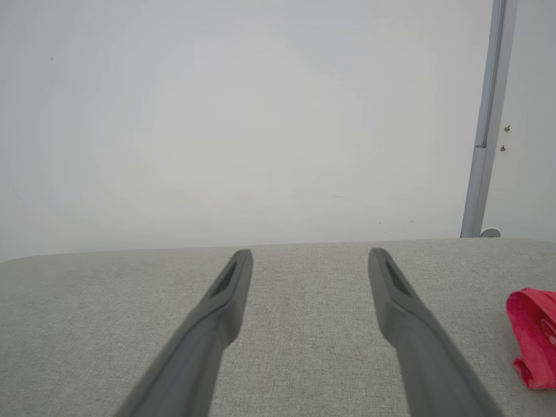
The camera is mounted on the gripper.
Is the spot at (554, 69) nearer to the point the photo was taken from than the spot at (149, 299)? Answer: no
Is the spot at (362, 21) nearer to the point the photo was taken from than the spot at (86, 330)? Answer: no
Is the spot at (434, 19) nearer to the point the photo was taken from than the spot at (29, 120)? Answer: yes
Range to the spot at (456, 259)? A rough figure will do. Reply in plain English. Answer: About 340 mm.
Estimate how far the spot at (86, 330) lies from the spot at (434, 19) in the physical scene. A rough figure will do. Reply in plain English. Answer: Looks like 640 mm.
